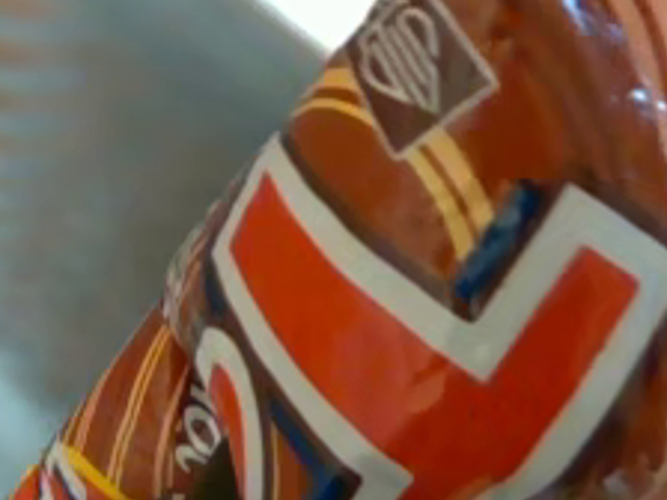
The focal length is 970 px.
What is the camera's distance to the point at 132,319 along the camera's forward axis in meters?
0.348

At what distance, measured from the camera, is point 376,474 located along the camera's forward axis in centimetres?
7.2

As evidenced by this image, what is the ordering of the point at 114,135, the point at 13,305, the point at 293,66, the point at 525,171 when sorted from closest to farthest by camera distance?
the point at 525,171, the point at 293,66, the point at 114,135, the point at 13,305

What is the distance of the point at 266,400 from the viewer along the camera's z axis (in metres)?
0.077

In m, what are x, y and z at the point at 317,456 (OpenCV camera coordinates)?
(-0.001, 0.015, 0.074)

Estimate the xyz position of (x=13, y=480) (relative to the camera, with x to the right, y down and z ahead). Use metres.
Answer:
(-0.134, 0.095, 0.408)

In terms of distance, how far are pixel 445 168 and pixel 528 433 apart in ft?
0.065

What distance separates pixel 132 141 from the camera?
0.289m

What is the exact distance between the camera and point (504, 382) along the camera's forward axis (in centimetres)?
7.0

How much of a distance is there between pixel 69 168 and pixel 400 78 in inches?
10.08

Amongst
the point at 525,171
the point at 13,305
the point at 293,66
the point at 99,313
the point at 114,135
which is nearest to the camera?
the point at 525,171

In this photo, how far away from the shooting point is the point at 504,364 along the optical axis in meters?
0.070

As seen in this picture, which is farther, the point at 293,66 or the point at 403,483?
the point at 293,66

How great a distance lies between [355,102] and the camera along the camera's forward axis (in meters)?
0.077

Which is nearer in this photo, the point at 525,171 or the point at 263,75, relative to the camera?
the point at 525,171

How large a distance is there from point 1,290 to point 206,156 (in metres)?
0.158

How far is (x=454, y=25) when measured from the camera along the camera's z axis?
0.236ft

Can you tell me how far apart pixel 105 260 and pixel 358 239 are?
0.273 metres

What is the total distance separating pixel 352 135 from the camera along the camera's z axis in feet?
0.252

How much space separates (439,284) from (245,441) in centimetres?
2.0

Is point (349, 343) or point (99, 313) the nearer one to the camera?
point (349, 343)

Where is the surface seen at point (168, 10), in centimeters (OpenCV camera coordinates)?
(-4.4, -6.4, 25.0)
